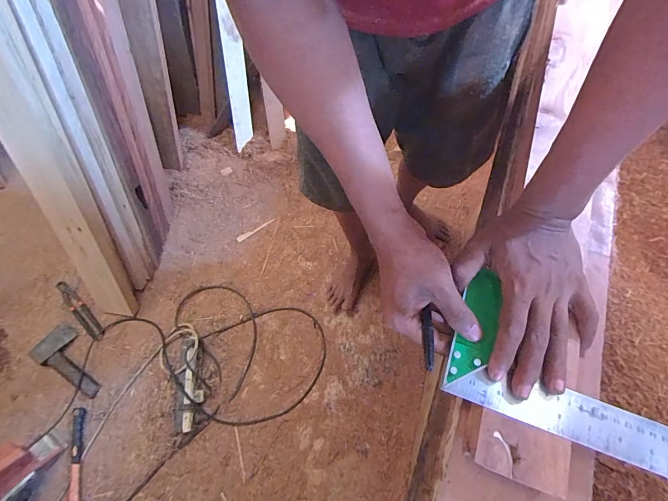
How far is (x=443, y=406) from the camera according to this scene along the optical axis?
393 mm

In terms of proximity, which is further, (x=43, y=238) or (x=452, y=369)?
(x=43, y=238)

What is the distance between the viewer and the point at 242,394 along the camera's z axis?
3.306ft

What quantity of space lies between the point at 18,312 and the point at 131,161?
0.67m

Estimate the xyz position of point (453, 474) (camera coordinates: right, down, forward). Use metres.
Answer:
(0.106, 0.197, 0.312)

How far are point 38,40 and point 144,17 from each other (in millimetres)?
415

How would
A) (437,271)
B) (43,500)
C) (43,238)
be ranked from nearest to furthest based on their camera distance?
(437,271) → (43,500) → (43,238)

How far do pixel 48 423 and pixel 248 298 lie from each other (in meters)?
0.65

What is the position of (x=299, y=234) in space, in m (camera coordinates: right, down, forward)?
(-0.117, -0.053, 1.202)

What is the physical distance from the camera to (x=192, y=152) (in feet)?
4.33

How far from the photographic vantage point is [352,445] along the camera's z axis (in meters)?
0.95

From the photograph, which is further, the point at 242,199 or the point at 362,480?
the point at 242,199

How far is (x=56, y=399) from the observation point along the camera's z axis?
102.2 centimetres

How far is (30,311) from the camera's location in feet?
3.76

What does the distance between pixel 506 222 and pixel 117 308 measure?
45.34 inches

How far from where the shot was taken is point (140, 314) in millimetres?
1110

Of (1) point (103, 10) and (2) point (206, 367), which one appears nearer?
(1) point (103, 10)

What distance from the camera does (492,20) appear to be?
1.441ft

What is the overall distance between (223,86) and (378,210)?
1230 millimetres

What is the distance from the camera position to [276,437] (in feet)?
3.15

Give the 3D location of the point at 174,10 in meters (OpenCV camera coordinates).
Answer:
(-0.492, -0.743, 1.097)

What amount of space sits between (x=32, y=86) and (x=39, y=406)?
0.88m

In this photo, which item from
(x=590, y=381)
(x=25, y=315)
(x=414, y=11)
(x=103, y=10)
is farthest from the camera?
(x=25, y=315)
